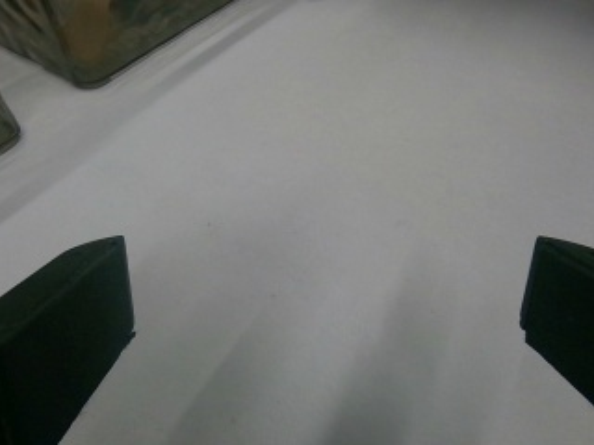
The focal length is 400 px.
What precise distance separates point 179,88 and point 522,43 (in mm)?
228

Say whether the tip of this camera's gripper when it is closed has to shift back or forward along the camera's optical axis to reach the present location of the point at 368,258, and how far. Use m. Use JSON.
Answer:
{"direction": "forward", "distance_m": 0.045}

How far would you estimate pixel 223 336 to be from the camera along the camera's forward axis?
135mm

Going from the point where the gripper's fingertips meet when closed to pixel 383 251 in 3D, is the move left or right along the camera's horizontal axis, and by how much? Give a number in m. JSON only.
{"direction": "right", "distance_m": 0.027}

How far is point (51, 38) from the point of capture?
0.597 feet

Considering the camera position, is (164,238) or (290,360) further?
(164,238)

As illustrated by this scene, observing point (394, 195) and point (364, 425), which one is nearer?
point (364, 425)

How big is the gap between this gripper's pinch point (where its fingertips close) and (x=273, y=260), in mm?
44

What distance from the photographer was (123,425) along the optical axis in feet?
0.380

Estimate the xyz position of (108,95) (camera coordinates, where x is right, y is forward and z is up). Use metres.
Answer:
(-0.095, 0.200, 0.064)

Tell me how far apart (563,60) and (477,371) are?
0.762 ft

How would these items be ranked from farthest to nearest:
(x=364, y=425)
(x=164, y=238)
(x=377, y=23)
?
(x=377, y=23) → (x=164, y=238) → (x=364, y=425)

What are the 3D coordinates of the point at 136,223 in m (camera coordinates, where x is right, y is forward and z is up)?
(-0.063, 0.158, 0.000)

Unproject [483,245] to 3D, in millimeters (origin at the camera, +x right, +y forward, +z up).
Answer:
(77, 167, -10)

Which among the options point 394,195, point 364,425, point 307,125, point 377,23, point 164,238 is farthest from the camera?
point 377,23

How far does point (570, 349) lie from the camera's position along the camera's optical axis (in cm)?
7.5

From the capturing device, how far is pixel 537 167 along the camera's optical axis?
0.655 ft

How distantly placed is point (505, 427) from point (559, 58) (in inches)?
9.67

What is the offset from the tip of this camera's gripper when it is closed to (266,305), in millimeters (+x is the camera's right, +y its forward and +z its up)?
(-18, 29, -22)

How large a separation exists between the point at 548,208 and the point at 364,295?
0.101m

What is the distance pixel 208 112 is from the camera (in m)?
0.200

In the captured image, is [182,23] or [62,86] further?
[182,23]

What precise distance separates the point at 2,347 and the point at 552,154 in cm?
23.4

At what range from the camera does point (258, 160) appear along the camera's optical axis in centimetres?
18.4

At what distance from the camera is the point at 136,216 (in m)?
0.159

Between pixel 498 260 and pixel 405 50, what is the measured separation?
0.152 metres

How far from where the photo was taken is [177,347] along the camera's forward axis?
0.131 metres
